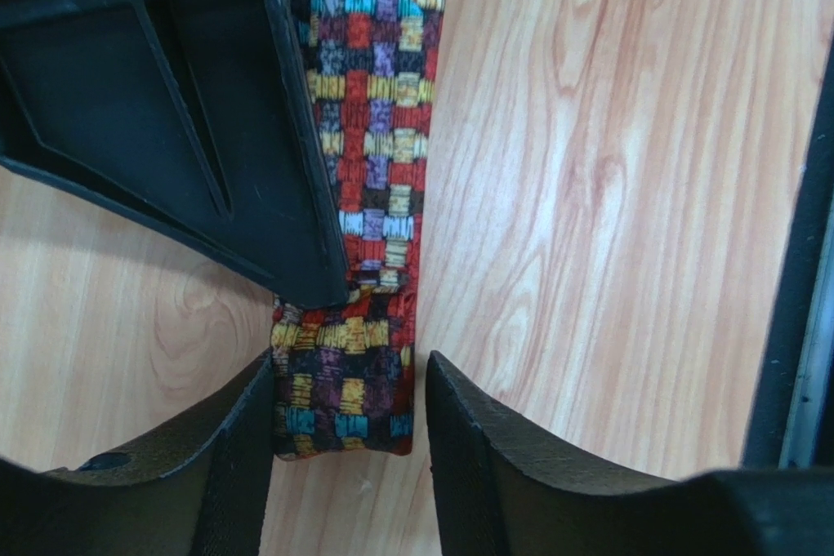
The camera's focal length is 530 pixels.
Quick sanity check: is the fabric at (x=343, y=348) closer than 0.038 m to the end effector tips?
Yep.
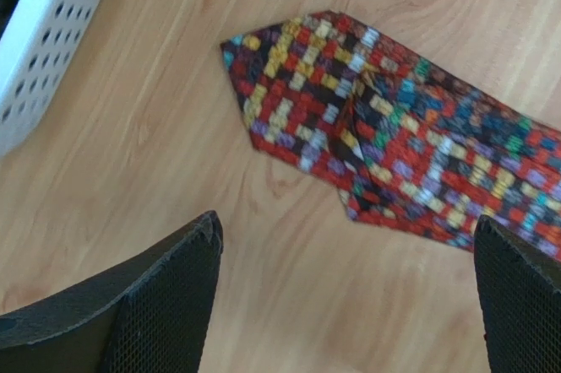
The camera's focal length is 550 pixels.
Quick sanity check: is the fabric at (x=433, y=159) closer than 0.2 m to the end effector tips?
Yep.
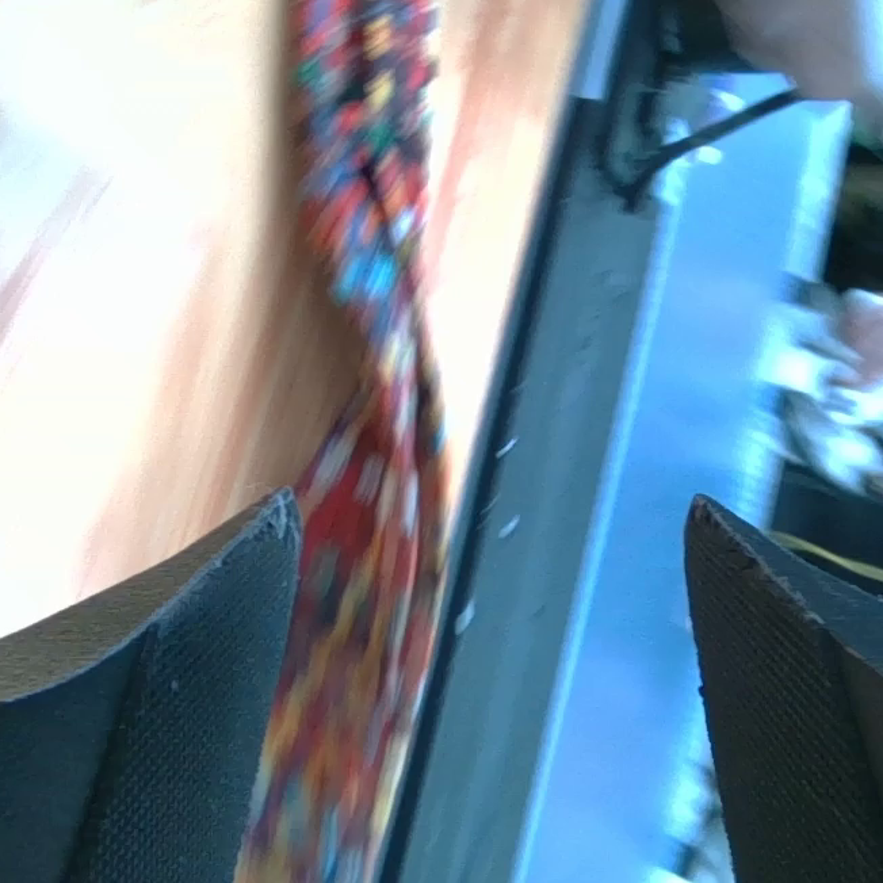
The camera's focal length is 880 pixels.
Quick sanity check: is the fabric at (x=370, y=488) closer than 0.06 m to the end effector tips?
Nope.
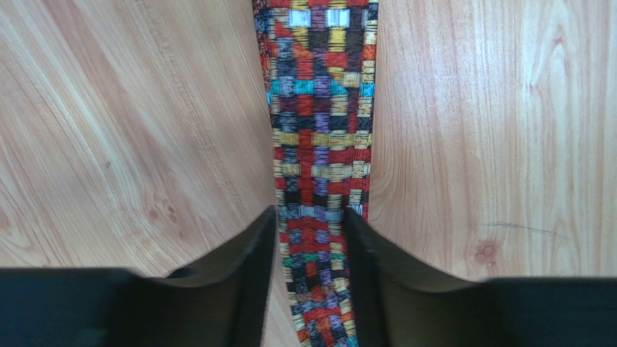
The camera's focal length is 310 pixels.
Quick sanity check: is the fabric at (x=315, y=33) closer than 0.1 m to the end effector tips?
Yep.
